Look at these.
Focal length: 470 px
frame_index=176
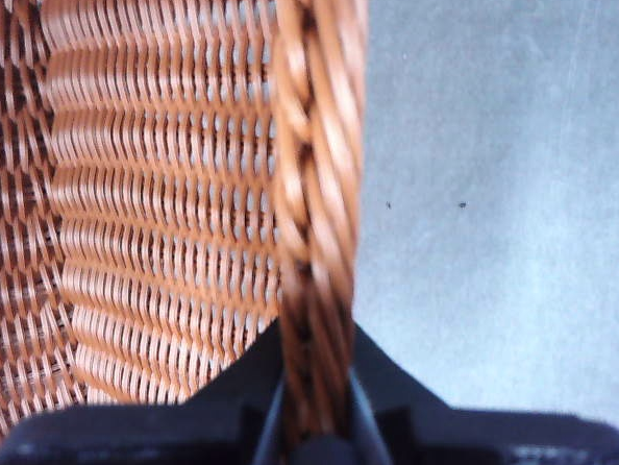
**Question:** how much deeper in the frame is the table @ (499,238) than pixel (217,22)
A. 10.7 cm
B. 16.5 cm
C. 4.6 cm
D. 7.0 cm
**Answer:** B

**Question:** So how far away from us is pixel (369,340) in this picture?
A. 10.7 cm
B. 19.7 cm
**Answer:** A

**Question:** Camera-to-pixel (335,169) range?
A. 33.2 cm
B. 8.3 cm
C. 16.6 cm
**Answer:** B

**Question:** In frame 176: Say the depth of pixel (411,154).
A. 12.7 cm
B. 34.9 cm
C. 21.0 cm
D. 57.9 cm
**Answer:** B

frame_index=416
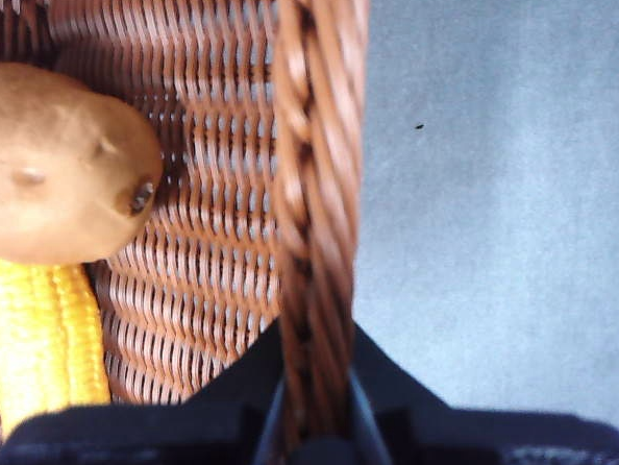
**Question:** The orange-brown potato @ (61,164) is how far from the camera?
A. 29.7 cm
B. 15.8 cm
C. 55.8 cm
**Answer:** B

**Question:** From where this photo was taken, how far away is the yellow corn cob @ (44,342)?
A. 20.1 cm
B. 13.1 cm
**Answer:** A

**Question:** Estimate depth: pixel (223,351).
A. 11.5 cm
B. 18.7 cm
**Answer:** B

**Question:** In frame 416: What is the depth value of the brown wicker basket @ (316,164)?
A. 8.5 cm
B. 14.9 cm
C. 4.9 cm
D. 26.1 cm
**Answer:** A

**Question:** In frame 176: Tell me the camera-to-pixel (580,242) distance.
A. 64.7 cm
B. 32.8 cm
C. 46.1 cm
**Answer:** B

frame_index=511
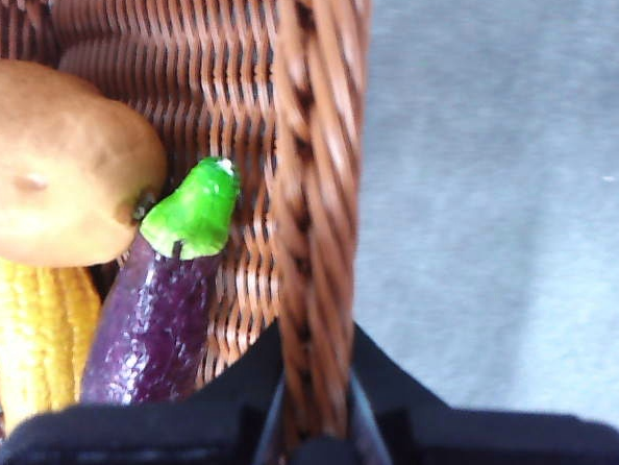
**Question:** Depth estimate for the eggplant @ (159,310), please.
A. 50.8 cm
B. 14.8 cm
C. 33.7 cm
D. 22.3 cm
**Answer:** B

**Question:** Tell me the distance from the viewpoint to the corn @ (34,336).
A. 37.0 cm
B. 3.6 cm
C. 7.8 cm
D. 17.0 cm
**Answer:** D

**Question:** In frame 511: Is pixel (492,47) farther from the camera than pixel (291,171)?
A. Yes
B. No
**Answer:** A

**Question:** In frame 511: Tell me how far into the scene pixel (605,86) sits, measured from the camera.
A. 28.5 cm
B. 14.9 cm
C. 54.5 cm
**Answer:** B

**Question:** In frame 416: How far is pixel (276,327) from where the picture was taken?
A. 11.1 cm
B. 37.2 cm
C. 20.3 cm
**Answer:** A

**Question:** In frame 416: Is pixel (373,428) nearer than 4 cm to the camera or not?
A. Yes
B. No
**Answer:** B

